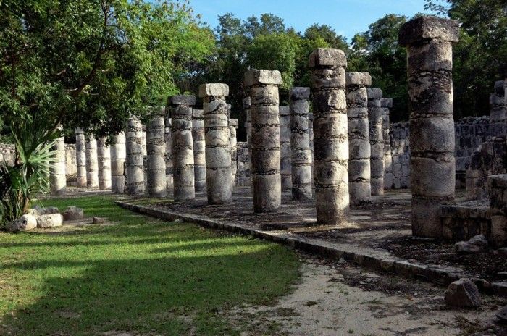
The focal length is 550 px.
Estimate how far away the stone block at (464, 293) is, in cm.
543.4
